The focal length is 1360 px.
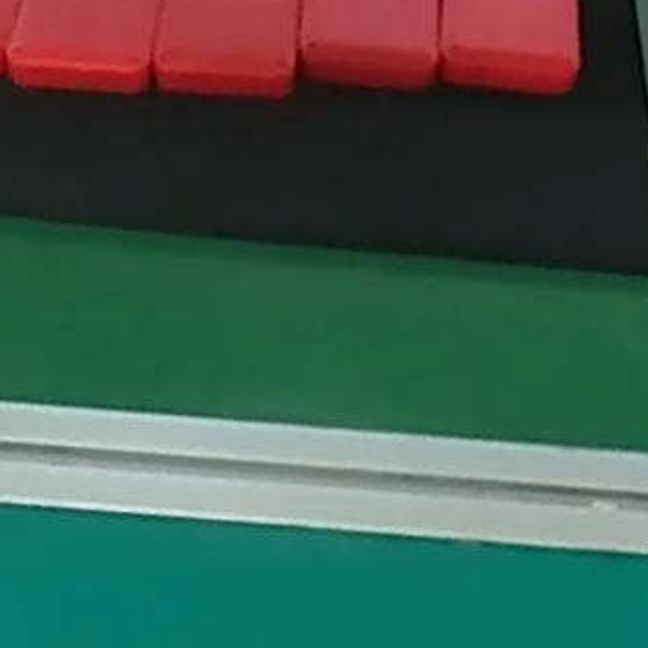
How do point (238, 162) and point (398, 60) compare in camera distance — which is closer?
point (398, 60)

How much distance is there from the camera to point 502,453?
0.499m

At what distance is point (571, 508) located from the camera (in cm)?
49.7

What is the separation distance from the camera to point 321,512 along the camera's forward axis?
50.1 cm

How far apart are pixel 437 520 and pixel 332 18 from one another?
22.6 cm

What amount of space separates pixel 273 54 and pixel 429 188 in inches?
5.10

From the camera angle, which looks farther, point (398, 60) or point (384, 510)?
point (398, 60)

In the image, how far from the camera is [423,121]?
2.148 feet

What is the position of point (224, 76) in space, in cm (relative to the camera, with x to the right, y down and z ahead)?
(-4.2, -10.4, 56.6)

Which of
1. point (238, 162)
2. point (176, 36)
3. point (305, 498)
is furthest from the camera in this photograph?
point (238, 162)

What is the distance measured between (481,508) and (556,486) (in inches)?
1.12

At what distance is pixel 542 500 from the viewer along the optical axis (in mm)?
498

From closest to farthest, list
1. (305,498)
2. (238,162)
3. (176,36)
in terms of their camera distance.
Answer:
1. (305,498)
2. (176,36)
3. (238,162)

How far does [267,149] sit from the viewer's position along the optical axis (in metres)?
0.645

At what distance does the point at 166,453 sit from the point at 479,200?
0.245 meters

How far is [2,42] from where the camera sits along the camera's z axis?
0.570m

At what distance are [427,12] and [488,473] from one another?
0.216 m

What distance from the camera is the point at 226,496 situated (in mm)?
496

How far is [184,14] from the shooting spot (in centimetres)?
58.3

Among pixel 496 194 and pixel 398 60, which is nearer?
pixel 398 60

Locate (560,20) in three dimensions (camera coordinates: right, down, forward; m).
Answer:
(0.106, -0.136, 0.597)

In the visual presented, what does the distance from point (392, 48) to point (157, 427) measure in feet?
0.655

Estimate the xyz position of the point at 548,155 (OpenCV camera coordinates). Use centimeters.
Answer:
(11.0, -8.3, 66.0)
